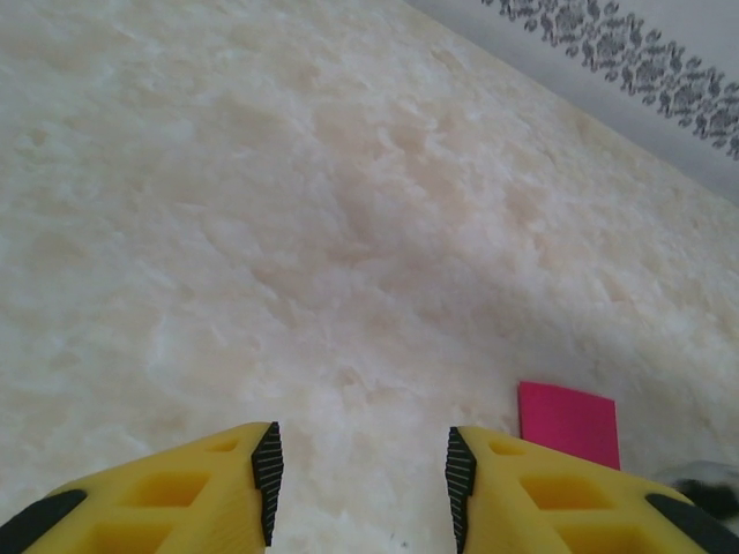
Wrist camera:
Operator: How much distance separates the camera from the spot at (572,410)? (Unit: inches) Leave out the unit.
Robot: 14.7
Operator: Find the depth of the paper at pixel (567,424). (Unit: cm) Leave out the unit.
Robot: 36.6
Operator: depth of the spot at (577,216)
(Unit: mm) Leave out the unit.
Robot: 482
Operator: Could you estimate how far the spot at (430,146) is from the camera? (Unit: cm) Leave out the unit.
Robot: 44.1
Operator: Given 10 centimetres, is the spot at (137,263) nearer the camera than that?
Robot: nope
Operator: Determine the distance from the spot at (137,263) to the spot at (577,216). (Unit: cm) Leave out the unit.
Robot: 42.4
